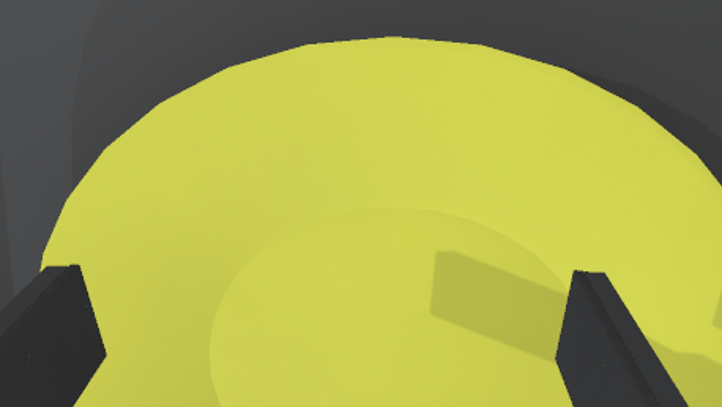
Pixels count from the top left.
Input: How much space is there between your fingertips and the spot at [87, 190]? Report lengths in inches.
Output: The spot at [87, 190] sits 3.5 inches from the gripper's fingertips.
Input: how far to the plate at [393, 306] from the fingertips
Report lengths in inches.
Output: Distance from the claw tips to the plate at [393, 306] is estimated at 3.0 inches.
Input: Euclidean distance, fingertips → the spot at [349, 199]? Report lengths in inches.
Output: The gap between the jaw tips and the spot at [349, 199] is about 2.5 inches.
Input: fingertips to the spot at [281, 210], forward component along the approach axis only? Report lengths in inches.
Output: Looking down the gripper's axis, the fingertips are behind the spot at [281, 210] by 2.5 inches.
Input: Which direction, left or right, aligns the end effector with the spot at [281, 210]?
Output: Compared with the jaws, the spot at [281, 210] is off to the left.
